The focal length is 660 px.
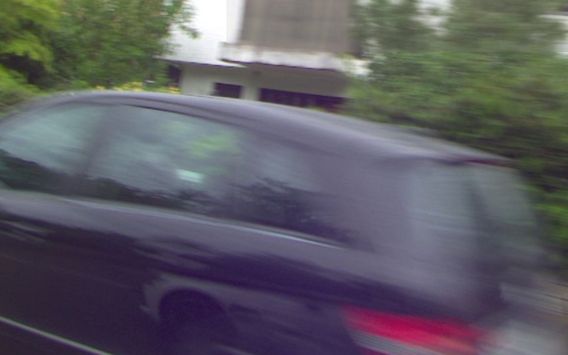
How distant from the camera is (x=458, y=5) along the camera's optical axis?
8389 mm

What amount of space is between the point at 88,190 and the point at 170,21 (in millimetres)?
11601

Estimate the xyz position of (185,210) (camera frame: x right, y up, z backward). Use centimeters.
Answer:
(-64, -20, -442)

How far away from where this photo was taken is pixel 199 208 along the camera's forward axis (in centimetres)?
448

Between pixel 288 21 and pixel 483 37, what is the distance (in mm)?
7674

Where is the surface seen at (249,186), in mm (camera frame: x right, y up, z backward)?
(-122, -29, -2408)

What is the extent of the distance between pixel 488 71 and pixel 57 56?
48.9 ft

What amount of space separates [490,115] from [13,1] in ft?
36.1

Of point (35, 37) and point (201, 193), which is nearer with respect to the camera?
point (201, 193)

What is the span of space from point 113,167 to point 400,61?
19.4 feet

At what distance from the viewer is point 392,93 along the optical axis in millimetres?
8025

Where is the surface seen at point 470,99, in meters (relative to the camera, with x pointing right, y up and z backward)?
(1.93, 0.77, -6.64)

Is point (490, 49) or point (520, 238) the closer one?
point (520, 238)

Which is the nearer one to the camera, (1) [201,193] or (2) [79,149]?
(2) [79,149]

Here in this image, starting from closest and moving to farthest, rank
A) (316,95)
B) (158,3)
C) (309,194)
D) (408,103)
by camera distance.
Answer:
(309,194), (408,103), (158,3), (316,95)

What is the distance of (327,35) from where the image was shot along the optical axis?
14406 mm

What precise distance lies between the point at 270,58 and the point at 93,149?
433 inches

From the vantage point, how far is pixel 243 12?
1505cm

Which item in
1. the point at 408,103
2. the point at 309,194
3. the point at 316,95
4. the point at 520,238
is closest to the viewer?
the point at 309,194

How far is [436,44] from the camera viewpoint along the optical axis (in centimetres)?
835

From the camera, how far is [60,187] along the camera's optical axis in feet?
9.57

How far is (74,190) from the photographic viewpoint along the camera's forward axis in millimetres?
2890

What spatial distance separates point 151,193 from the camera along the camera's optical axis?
10.3 ft
